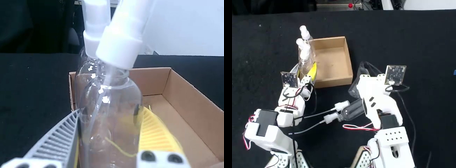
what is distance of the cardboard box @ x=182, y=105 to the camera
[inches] roughly 9.6 in
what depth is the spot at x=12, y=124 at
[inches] roughly 8.3 in
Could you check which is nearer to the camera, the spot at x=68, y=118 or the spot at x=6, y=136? the spot at x=68, y=118
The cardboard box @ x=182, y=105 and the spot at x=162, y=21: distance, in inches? roughly 43.4 in
